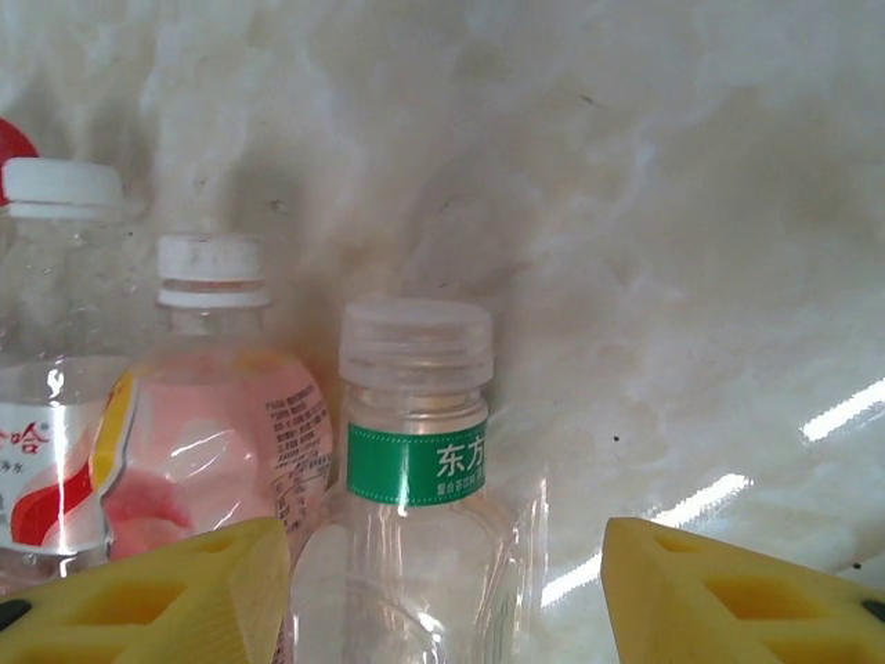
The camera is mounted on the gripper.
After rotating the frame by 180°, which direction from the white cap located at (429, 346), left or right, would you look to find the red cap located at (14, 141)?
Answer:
right
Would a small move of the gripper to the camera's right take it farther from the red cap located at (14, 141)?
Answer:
yes
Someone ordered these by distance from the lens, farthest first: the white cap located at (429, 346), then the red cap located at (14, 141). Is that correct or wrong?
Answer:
wrong
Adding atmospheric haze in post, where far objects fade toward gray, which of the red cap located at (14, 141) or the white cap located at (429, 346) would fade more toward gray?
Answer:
the red cap
